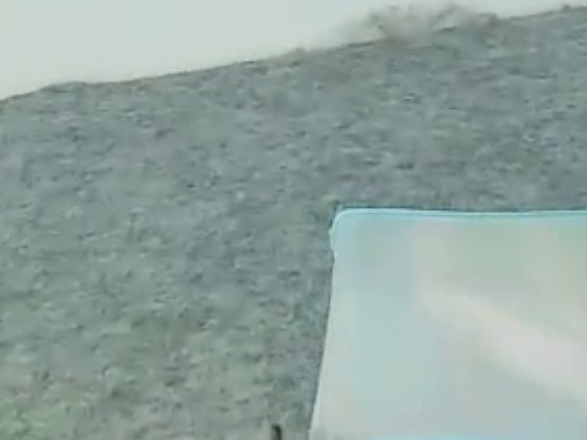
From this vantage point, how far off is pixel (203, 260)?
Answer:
0.291 metres
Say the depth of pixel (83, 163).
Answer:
0.344 metres
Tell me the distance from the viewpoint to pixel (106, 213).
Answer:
0.319 metres
